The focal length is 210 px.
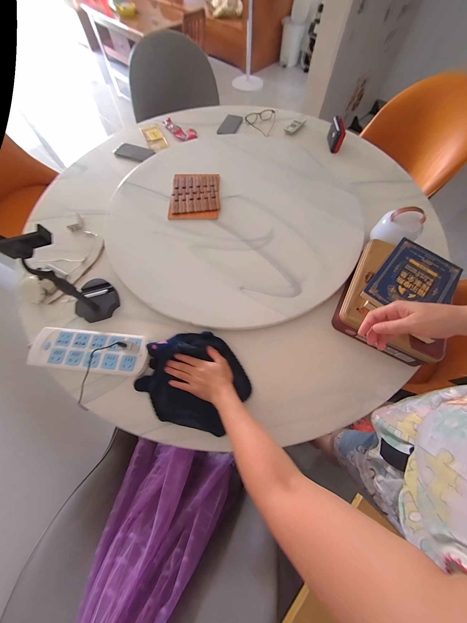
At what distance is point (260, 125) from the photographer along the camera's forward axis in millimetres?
939

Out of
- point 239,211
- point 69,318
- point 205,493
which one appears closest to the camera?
point 205,493

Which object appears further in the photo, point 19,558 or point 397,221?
point 397,221

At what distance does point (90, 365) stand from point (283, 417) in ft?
1.457

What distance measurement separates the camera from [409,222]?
0.561 meters

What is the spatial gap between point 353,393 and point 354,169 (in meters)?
0.789

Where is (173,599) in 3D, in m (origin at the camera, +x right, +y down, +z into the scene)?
(-0.092, 0.438, 0.327)

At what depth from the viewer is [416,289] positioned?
47.7 centimetres

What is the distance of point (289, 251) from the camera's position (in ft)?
1.946

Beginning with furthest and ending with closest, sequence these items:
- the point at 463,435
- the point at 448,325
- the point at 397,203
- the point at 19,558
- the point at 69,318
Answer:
the point at 397,203
the point at 69,318
the point at 19,558
the point at 448,325
the point at 463,435

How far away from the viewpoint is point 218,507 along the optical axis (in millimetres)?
480

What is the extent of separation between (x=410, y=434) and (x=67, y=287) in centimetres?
71.8

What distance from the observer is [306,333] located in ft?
1.749

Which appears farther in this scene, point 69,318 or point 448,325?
point 69,318

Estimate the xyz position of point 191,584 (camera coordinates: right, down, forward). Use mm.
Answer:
(-74, 474, 373)

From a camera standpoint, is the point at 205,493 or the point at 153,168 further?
the point at 153,168

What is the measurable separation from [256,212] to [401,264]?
0.403 m

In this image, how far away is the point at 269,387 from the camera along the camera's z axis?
0.488 m

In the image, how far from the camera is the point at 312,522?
0.217 metres

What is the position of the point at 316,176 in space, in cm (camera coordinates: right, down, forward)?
(28.9, -47.4, 73.7)

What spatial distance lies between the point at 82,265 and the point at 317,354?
70.0 cm

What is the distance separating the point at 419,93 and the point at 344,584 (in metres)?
1.443

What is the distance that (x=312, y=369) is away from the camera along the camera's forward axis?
1.673 ft
